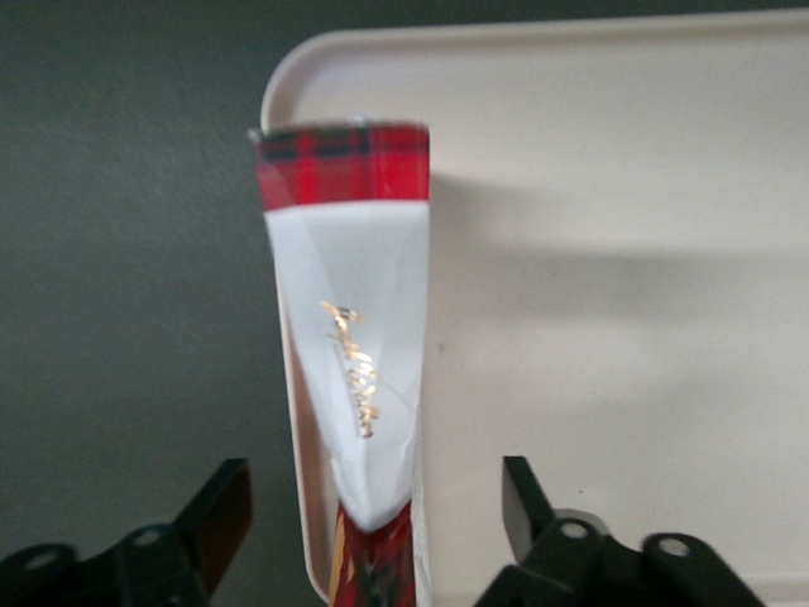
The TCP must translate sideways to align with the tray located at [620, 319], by 10.7cm right.
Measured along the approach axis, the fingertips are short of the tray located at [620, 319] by 6.1cm.
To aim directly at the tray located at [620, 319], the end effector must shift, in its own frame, up.
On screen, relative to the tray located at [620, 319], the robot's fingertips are lower.
